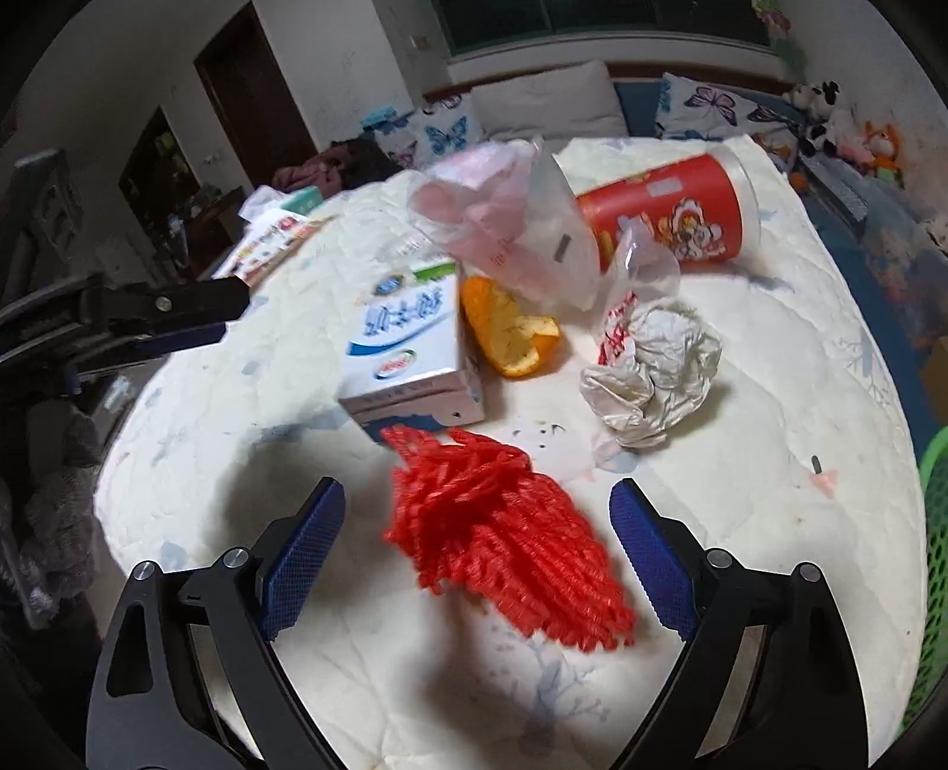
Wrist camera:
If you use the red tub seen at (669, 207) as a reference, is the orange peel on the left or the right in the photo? left
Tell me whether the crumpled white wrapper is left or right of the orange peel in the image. right
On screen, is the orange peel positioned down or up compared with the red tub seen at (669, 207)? down
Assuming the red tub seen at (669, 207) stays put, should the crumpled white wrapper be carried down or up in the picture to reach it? up
